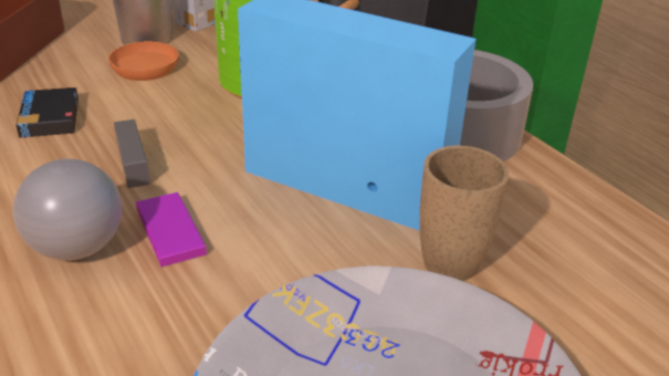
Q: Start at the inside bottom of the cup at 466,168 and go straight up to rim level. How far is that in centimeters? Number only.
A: 6.5
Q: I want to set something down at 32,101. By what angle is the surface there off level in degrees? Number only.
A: 0
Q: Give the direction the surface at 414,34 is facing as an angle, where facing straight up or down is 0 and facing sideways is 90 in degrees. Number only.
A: 0
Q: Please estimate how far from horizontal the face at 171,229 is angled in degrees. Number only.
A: 0
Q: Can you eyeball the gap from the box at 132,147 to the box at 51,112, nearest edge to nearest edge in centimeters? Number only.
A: 3.6
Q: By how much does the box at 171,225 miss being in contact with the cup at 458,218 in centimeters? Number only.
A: 12.3
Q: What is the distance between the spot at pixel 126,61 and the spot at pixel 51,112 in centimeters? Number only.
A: 11.0
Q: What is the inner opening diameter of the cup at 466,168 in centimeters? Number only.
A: 4.1
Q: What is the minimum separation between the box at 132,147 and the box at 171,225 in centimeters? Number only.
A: 2.4
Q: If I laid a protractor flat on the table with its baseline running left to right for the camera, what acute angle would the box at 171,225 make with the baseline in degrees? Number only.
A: 64
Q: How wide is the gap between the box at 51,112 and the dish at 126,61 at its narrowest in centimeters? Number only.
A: 4.2
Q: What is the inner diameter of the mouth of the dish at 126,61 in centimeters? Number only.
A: 5.6
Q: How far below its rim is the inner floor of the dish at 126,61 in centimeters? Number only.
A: 0.9
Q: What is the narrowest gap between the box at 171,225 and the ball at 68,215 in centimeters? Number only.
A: 1.7
